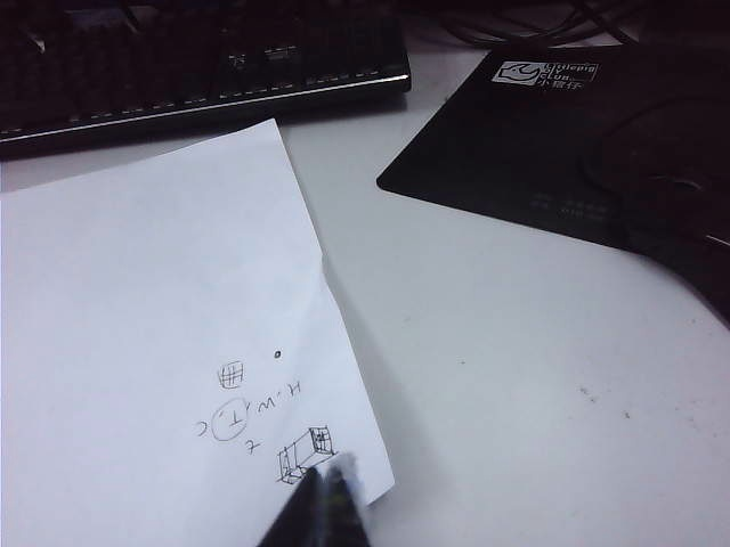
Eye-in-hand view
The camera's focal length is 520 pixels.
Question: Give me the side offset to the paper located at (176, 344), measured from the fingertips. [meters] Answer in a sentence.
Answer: Lining my fingers up with the paper located at (176, 344) takes a sideways move of 0.088 m left.

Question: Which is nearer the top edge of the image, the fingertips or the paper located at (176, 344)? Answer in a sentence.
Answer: The paper located at (176, 344) is closer to the top edge than the fingertips.

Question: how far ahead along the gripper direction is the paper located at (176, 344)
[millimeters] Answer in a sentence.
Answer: The approach depth from the fingertips to the paper located at (176, 344) is about 131 mm.

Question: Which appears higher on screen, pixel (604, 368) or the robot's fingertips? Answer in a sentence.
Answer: In the 2D image, pixel (604, 368) appears higher than the robot's fingertips.

